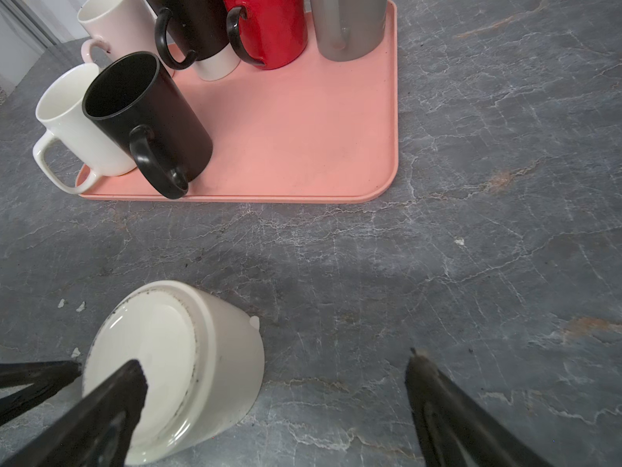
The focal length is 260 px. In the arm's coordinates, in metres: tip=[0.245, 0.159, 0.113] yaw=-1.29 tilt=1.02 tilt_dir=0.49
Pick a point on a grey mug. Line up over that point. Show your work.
Grey mug: pixel (348, 21)
Going straight down, the gripper lands at: (320, 379)
Error right in the image ≈ 0.064 m
Error up in the image ≈ 0.291 m
Image right, in the arm's axes = (cos(yaw), sin(yaw)) = (cos(-1.29), sin(-1.29)) = (0.277, -0.961)
Image up, in the arm's axes = (-sin(yaw), cos(yaw)) = (0.961, 0.277)
Move = error right × image right + error up × image up = 0.064 × (0.277, -0.961) + 0.291 × (0.961, 0.277) = (0.297, 0.019) m
New position = tip + move = (0.245, 0.159) + (0.297, 0.019) = (0.542, 0.178) m
Distance to move = √(0.297² + 0.019²) = 0.298 m
Lined up before the move (within 0.02 m)? 0.298 ≥ 0.02, so no
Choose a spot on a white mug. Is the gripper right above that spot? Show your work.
White mug: pixel (193, 339)
Going straight down, the gripper lands at: (320, 379)
Error right in the image ≈ -0.047 m
Error up in the image ≈ 0.016 m
Image right, in the arm's axes = (cos(yaw), sin(yaw)) = (cos(-1.29), sin(-1.29)) = (0.277, -0.961)
Image up, in the arm's axes = (-sin(yaw), cos(yaw)) = (0.961, 0.277)
Move = error right × image right + error up × image up = -0.047 × (0.277, -0.961) + 0.016 × (0.961, 0.277) = (0.002, 0.050) m
New position = tip + move = (0.245, 0.159) + (0.002, 0.050) = (0.247, 0.209) m
Distance to move = √(0.002² + 0.050²) = 0.050 m
Lined up (within 0.02 m)? 0.050 ≥ 0.02, so no
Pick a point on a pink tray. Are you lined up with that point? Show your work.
Pink tray: pixel (299, 123)
Going straight down, the gripper lands at: (320, 379)
Error right in the image ≈ 0.001 m
Error up in the image ≈ 0.223 m
Image right, in the arm's axes = (cos(yaw), sin(yaw)) = (cos(-1.29), sin(-1.29)) = (0.277, -0.961)
Image up, in the arm's axes = (-sin(yaw), cos(yaw)) = (0.961, 0.277)
Move = error right × image right + error up × image up = 0.001 × (0.277, -0.961) + 0.223 × (0.961, 0.277) = (0.215, 0.061) m
New position = tip + move = (0.245, 0.159) + (0.215, 0.061) = (0.460, 0.220) m
Distance to move = √(0.215² + 0.061²) = 0.223 m
Lined up (within 0.02 m)? 0.223 ≥ 0.02, so no
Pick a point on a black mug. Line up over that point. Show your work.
Black mug: pixel (136, 106)
Going straight down, the gripper lands at: (320, 379)
Error right in the image ≈ -0.119 m
Error up in the image ≈ 0.186 m
Image right, in the arm's axes = (cos(yaw), sin(yaw)) = (cos(-1.29), sin(-1.29)) = (0.277, -0.961)
Image up, in the arm's axes = (-sin(yaw), cos(yaw)) = (0.961, 0.277)
Move = error right × image right + error up × image up = -0.119 × (0.277, -0.961) + 0.186 × (0.961, 0.277) = (0.146, 0.166) m
New position = tip + move = (0.245, 0.159) + (0.146, 0.166) = (0.391, 0.325) m
Distance to move = √(0.146² + 0.166²) = 0.221 m
Lined up before the move (within 0.02 m)? 0.221 ≥ 0.02, so no
